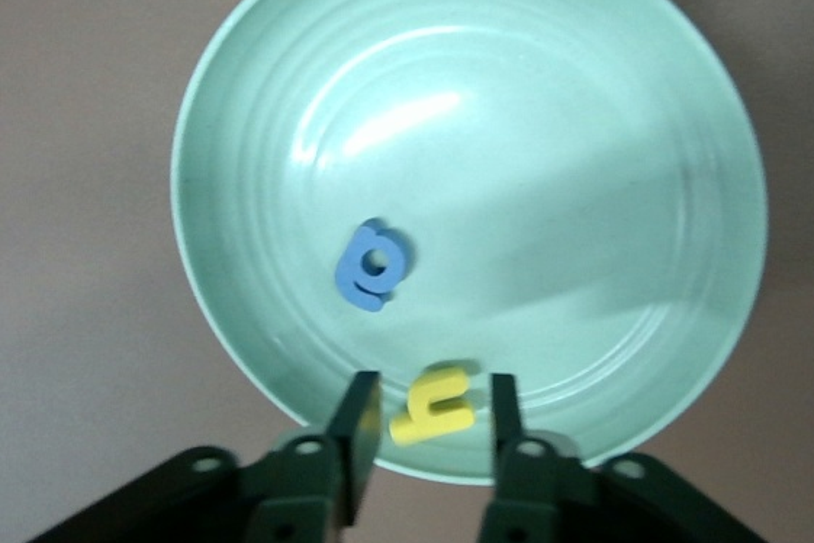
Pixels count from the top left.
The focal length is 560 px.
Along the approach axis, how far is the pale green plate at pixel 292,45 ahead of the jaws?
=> Approx. 1.4 in.
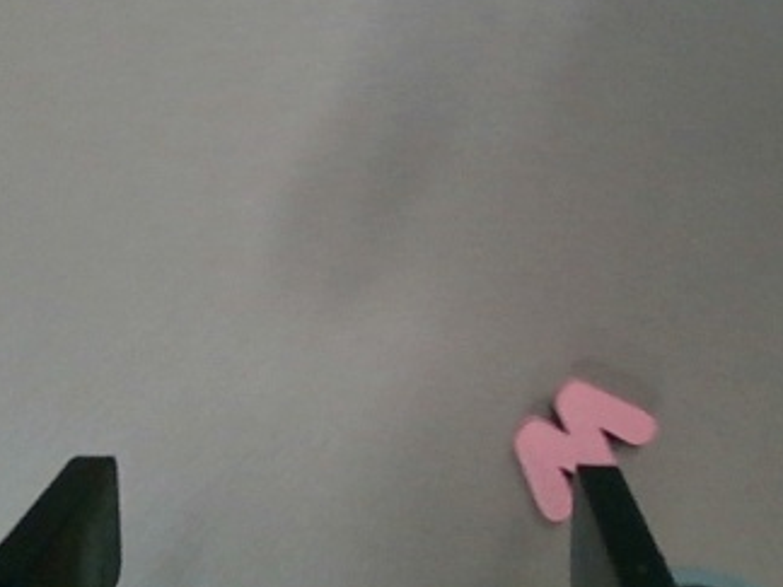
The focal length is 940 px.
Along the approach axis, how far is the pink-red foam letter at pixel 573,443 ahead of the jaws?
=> Approx. 2.7 in.
